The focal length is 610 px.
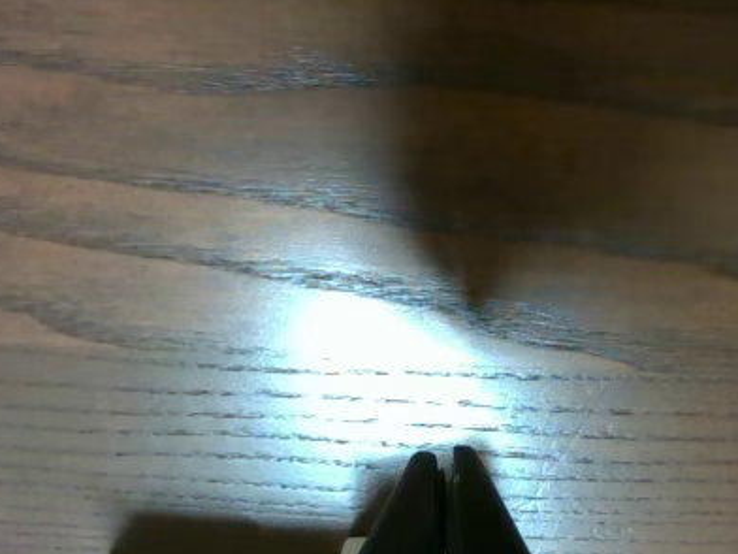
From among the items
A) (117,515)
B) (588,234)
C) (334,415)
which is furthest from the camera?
(117,515)

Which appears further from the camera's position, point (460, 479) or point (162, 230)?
point (162, 230)

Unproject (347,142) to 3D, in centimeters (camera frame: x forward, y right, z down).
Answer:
(10.6, -0.3, -2.3)

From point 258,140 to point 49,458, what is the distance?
90 millimetres

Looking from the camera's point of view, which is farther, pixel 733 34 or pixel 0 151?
pixel 0 151

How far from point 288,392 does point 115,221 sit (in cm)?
4.7

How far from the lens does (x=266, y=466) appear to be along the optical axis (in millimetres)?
135

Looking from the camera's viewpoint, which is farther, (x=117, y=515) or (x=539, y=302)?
(x=117, y=515)

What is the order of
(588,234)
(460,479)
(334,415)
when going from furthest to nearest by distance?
1. (334,415)
2. (588,234)
3. (460,479)

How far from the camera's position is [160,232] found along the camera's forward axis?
0.12 m

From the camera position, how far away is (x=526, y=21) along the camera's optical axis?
0.09m

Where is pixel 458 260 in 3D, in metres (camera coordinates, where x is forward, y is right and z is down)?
(0.110, 0.017, -0.003)

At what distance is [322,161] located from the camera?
10.8cm

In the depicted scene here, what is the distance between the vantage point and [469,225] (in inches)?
4.24

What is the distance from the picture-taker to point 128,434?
13.8 cm

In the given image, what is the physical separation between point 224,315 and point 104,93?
0.04 metres

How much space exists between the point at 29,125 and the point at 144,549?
0.10 meters

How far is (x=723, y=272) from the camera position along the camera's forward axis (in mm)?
102

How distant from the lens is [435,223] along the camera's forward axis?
109mm

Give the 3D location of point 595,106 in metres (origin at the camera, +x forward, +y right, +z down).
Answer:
(0.097, 0.037, -0.028)

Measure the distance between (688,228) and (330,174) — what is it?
0.06 metres

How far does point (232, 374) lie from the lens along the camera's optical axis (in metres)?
0.13
